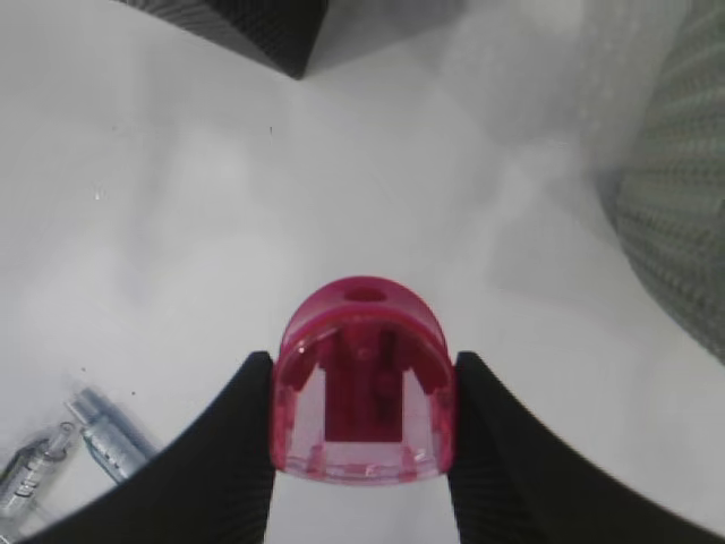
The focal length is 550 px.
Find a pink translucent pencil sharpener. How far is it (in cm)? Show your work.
Pixel: (363, 391)
Opposite edges: (363, 277), (363, 484)
Span in the image = 484 - 277 = 207 px
Actual span: about 4.2 cm
Depth = focal length * actual span / span in the image = 550 * 4.2 / 207 = 11.2 cm
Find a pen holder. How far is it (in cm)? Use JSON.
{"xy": [244, 23], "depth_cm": 12.2}
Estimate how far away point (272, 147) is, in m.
0.19
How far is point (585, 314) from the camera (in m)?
0.20
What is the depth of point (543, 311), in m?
0.20
